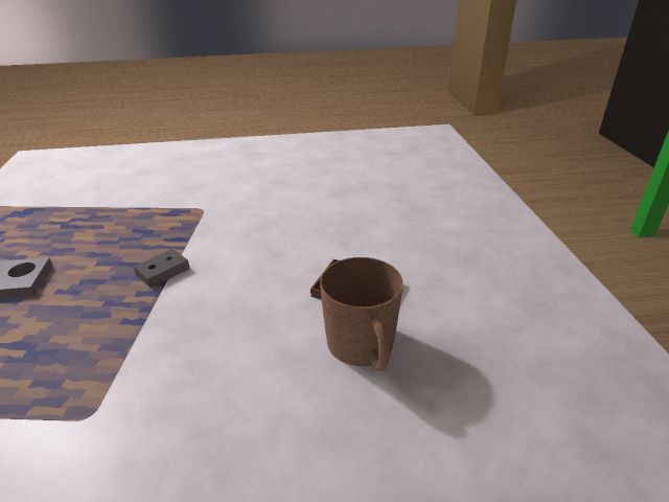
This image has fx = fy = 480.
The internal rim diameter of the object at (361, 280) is 8.5 centimeters.
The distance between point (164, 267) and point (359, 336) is 31.5 centimeters.
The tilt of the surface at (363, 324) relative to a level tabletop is 87 deg.
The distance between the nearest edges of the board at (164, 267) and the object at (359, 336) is 23.8 centimeters.
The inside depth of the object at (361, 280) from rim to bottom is 8.7 centimeters.
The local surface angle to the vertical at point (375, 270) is 2 deg.
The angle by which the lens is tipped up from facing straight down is 56 deg.
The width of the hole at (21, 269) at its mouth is 3.4 centimeters.
